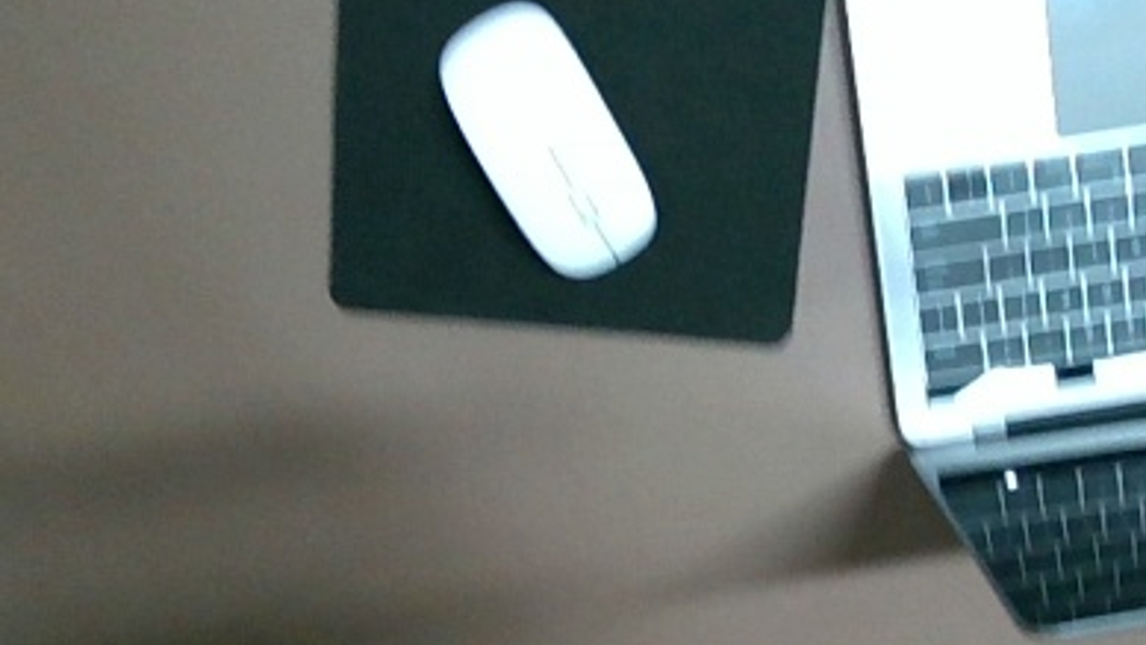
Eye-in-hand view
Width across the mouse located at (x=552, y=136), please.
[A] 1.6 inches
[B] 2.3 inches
B
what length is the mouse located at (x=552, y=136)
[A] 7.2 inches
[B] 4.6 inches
B
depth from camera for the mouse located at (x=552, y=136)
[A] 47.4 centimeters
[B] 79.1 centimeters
A
